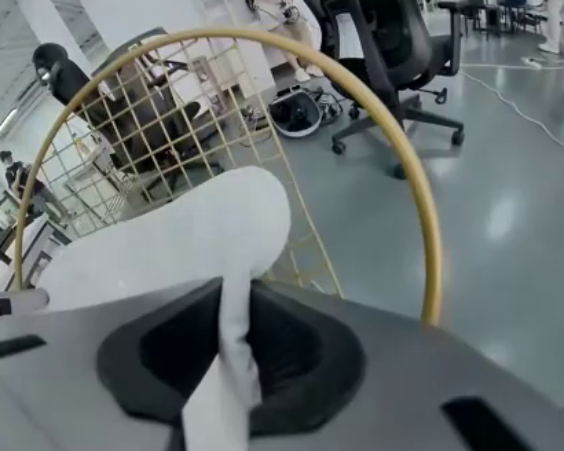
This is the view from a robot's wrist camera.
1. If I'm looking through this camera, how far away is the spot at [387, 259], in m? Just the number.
0.654
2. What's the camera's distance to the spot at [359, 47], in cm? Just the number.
50.5
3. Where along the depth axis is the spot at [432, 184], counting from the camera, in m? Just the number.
0.731
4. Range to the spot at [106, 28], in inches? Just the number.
45.6
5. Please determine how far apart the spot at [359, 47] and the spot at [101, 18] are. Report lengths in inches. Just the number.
117.0
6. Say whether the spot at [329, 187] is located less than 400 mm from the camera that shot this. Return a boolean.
False
